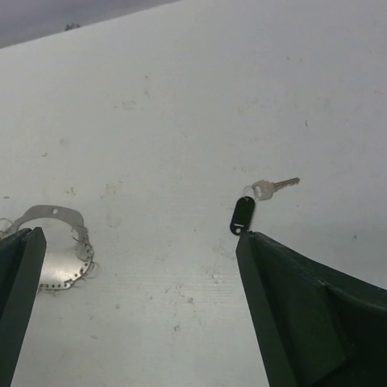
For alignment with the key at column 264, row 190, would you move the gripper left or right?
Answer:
right
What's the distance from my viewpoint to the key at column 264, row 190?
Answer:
about 41.1 centimeters
